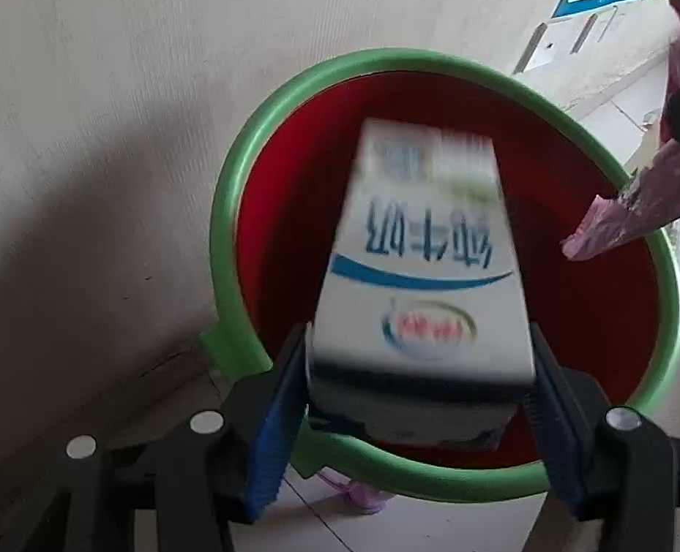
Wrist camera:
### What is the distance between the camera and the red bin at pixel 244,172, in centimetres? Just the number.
20.1

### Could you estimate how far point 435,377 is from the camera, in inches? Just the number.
3.8

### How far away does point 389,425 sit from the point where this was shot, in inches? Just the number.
4.2

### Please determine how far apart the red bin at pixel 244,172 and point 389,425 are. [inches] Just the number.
5.4

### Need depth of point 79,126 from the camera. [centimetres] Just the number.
21.8

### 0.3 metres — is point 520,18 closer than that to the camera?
No

